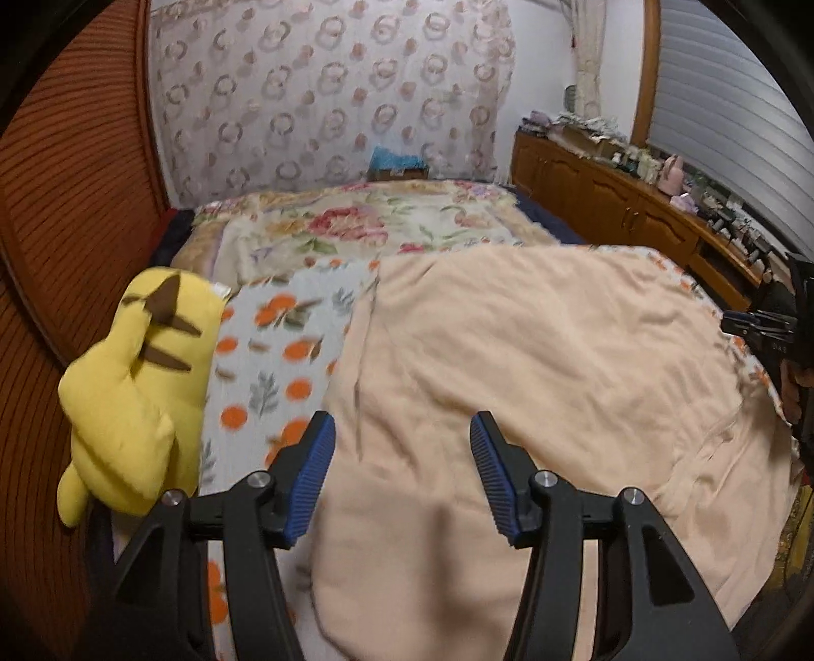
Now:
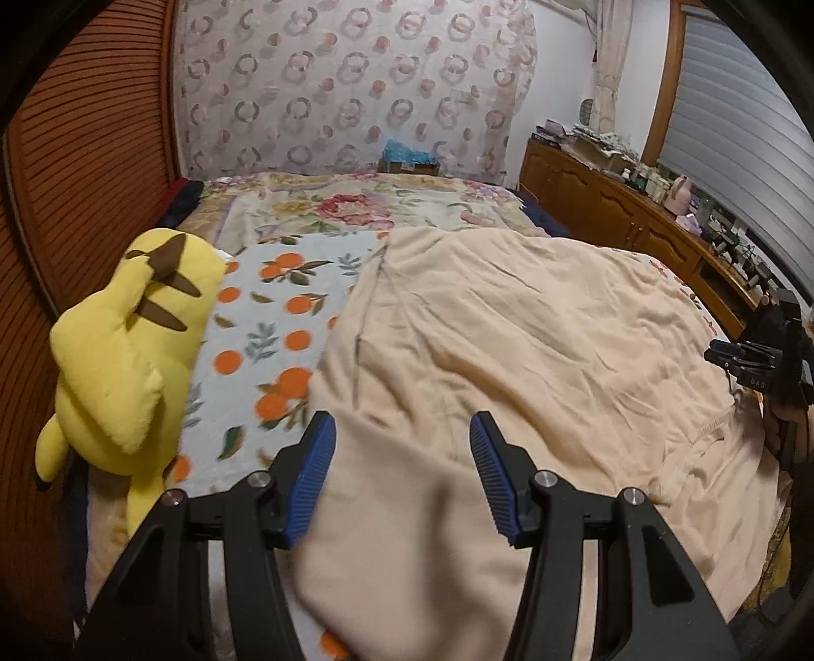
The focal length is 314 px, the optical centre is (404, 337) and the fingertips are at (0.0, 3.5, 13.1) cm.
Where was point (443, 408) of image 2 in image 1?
[444, 451]
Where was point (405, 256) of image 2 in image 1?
[397, 289]
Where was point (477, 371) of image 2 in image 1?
[476, 407]
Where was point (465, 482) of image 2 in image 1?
[468, 519]
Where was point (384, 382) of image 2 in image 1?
[385, 430]
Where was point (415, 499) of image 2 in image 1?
[419, 529]
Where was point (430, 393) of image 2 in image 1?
[430, 438]
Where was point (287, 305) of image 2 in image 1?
[284, 352]
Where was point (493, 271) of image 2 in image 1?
[487, 294]
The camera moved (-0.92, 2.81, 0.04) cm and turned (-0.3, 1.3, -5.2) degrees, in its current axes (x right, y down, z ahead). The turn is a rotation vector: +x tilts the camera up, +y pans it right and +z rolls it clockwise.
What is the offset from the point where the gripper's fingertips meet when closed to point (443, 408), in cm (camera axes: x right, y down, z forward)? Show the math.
In image 1: (444, 451)
Lens distortion: too large to triangulate
Depth by eye ~ 18.8 cm
Right of the camera = (x - centre x) * depth / focal length = (443 - 404) * 18.8 / 314 = 2.3 cm
Down from the camera = (y - centre y) * depth / focal length = (408 - 337) * 18.8 / 314 = 4.3 cm
Offset = (right, down, depth) - fingertips = (2.3, 4.3, 18.8) - (0.0, 3.5, 13.1) = (2.3, 0.8, 5.7) cm
Would closing now pinch that exact spot? no
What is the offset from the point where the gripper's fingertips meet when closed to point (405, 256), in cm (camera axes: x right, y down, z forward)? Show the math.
In image 1: (397, 289)
Lens distortion: small
With the camera's turn undone = (397, 289) rotated by (0.3, -1.3, 5.2) degrees = (394, 287)
Shift in y = 287 - 256 = 31 px
Pixels from centre = 287 - 337 = -50 px
Depth = (focal length * move down - pixels from centre * move ahead) / shift = (314 * 2.81 - (-50) * 0.04) / 31 = (882.34 - (-2)) / 31 = 884.34 / 31 = 28.5 cm
Right of the camera ~ 0.2 cm
Down from the camera ~ -7.6 cm
Offset = (right, down, depth) - fingertips = (0.2, -7.6, 28.5) - (0.0, 3.5, 13.1) = (0.2, -11.1, 15.4) cm
Would closing now pinch that exact spot? no
